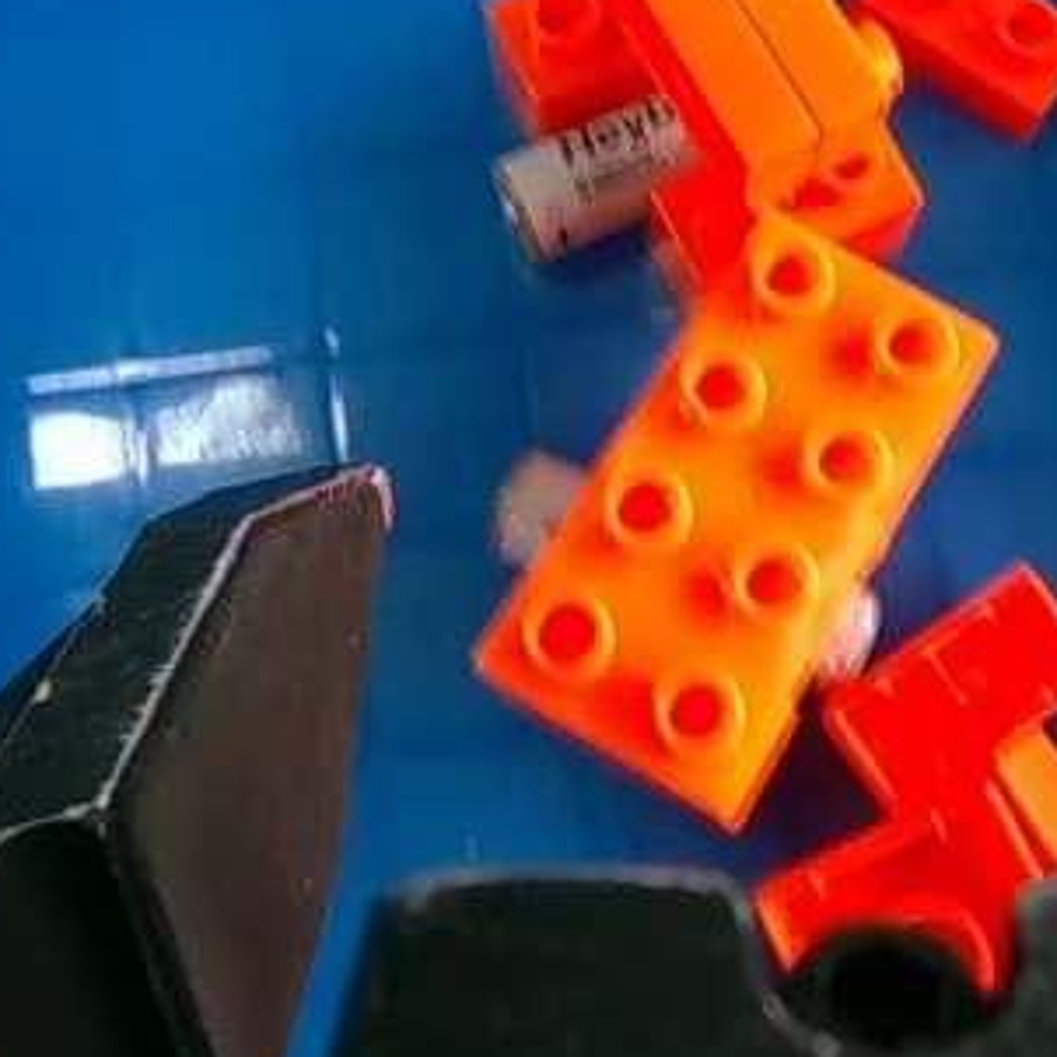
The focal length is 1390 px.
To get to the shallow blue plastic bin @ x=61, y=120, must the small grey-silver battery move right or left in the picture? left
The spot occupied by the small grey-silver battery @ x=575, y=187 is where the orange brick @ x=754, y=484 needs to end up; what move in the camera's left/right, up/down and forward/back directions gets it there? left by 2.2 centimeters, up by 3.8 centimeters and forward by 2.8 centimeters
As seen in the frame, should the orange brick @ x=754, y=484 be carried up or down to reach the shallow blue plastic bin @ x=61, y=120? up
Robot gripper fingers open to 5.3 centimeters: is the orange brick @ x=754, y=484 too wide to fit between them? no
